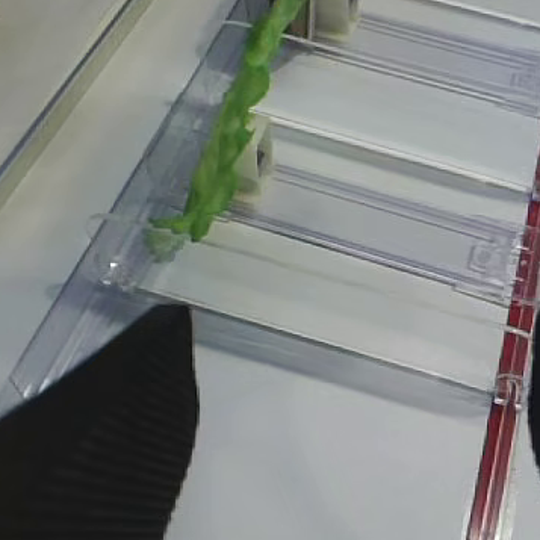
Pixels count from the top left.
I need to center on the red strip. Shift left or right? right
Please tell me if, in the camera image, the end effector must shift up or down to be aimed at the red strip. down
